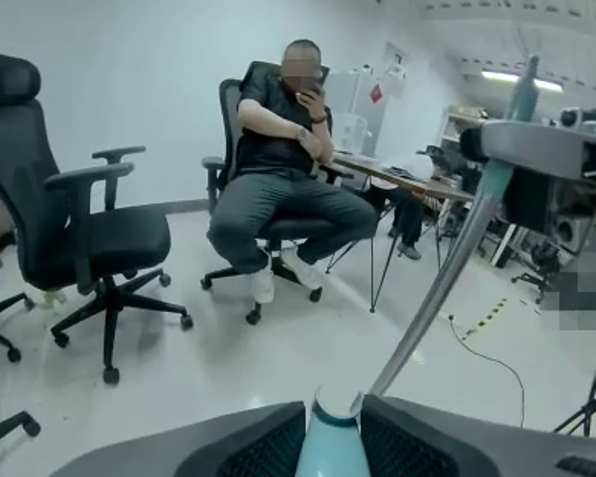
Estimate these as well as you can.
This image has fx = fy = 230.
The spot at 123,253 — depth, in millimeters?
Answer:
664 millimeters
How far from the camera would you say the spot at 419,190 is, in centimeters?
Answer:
87.9 centimeters
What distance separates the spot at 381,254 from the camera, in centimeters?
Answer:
195.0 centimeters
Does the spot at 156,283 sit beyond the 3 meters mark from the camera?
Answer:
no
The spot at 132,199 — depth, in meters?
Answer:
1.964 meters
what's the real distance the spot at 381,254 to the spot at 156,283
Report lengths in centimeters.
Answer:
171.9 centimeters
